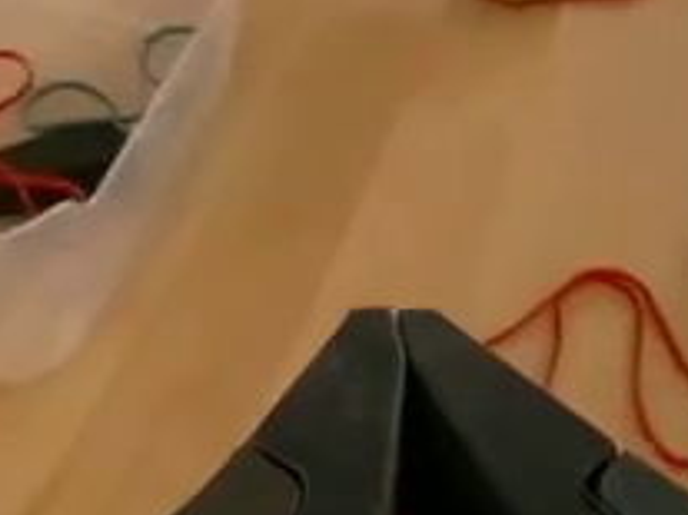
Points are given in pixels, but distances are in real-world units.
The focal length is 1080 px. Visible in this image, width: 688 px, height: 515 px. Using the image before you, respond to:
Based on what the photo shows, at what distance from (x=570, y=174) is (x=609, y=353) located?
79 millimetres

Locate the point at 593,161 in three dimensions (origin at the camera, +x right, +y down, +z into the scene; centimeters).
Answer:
(9.4, -3.7, 41.6)

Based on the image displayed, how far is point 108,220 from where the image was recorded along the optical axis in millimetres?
333

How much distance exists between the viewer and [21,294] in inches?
11.94

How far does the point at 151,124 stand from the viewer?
1.117ft

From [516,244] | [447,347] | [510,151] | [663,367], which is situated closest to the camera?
[447,347]

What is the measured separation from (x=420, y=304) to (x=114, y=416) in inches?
4.25

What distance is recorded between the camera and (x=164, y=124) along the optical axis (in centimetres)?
35.5

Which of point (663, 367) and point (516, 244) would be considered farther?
point (516, 244)

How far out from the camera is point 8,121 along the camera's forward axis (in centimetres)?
40.2

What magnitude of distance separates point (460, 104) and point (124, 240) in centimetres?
15.0

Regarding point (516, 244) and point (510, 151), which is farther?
point (510, 151)

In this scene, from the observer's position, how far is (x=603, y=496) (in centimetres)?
7.0

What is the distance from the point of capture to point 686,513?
0.068 meters

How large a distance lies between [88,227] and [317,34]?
0.563 ft

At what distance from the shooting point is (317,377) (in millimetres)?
89

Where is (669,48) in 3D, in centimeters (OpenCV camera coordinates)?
(13.7, -8.9, 46.1)

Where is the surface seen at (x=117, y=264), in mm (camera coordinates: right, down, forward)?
(-76, 2, 357)

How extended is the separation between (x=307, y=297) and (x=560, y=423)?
28.6cm

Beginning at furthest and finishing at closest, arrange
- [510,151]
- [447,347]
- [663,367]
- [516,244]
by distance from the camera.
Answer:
[510,151], [516,244], [663,367], [447,347]

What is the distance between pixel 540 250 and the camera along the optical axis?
387mm

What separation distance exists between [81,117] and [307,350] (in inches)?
5.21
